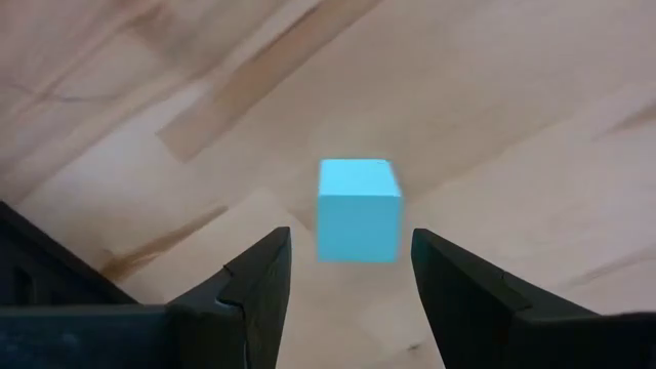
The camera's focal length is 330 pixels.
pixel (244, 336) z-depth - 63mm
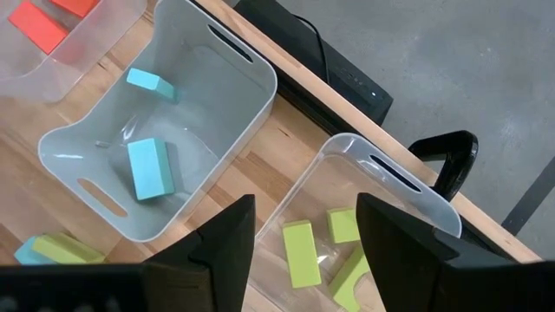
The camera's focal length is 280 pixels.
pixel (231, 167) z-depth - 325mm
